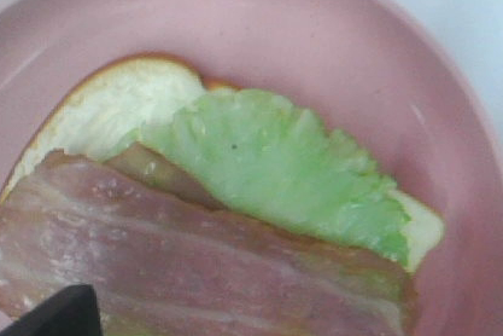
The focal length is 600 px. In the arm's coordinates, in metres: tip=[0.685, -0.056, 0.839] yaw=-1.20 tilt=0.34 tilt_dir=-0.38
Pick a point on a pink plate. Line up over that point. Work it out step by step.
Pink plate: pixel (259, 16)
Spot straight below the gripper: (263, 235)
Gap right in the image ~ 0.005 m
Gap up in the image ~ 0.070 m
Image right, in the arm's axes = (cos(yaw), sin(yaw)) = (cos(-1.20), sin(-1.20)) = (0.362, -0.932)
Image up, in the arm's axes = (-sin(yaw), cos(yaw)) = (0.932, 0.362)
Move = gap right * image right + gap up * image up = 0.005 * (0.362, -0.932) + 0.070 * (0.932, 0.362) = (0.067, 0.021) m
Goal = tip + move = (0.685, -0.056) + (0.067, 0.021) = (0.752, -0.035) m
Length of the move = sqrt(0.067**2 + 0.021**2) = 0.070 m
Lined up before the move (within 0.02 m)? 0.070 >= 0.02, so no
